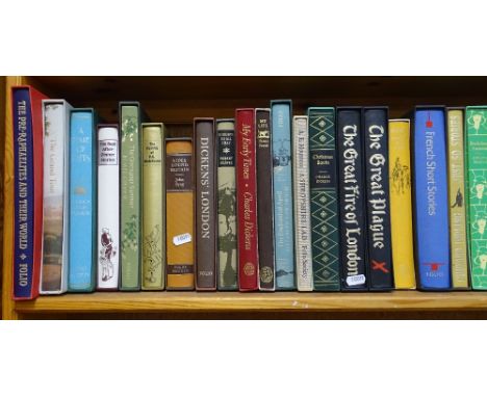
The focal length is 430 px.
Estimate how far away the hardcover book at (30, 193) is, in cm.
70.1
